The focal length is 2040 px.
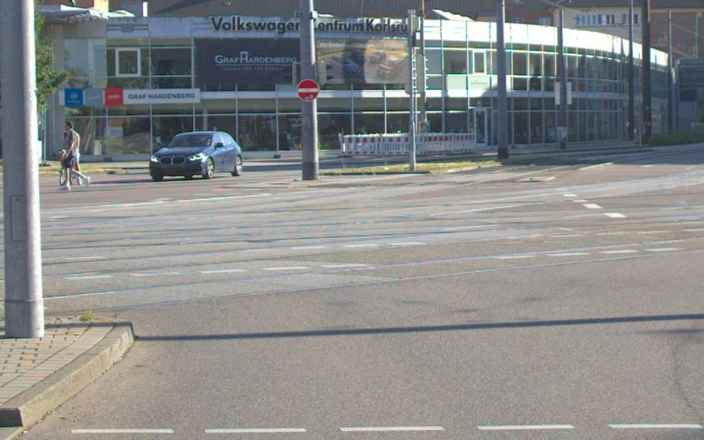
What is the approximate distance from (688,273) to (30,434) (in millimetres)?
11567

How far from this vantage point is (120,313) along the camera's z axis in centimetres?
1698

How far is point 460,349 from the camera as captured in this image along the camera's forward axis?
14432 millimetres

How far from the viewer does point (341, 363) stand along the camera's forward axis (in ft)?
44.7

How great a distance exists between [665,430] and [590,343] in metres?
4.39

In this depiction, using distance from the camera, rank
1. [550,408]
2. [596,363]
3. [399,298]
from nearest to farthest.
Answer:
[550,408], [596,363], [399,298]

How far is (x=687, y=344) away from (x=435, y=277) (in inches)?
221

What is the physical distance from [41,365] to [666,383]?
12.7 feet

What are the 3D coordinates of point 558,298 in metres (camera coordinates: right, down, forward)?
(1.85, 0.70, 18.23)

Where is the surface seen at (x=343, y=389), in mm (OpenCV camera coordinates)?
(-48, 1011, 12313)

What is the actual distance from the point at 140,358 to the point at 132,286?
589 centimetres

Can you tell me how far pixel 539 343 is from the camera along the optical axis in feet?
48.8

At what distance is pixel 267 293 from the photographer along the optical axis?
1864 centimetres

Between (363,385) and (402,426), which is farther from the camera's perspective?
(363,385)

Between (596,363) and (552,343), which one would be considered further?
(552,343)

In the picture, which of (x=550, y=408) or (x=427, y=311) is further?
(x=427, y=311)

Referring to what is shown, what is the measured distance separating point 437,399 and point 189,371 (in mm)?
2019

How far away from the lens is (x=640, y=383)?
500 inches

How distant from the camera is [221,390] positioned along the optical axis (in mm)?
12127

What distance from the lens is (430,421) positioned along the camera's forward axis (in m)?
11.0

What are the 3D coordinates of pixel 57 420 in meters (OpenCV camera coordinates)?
(-1.54, 1.04, 10.76)

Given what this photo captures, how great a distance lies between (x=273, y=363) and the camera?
13571 mm

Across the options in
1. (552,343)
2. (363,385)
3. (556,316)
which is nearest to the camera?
(363,385)
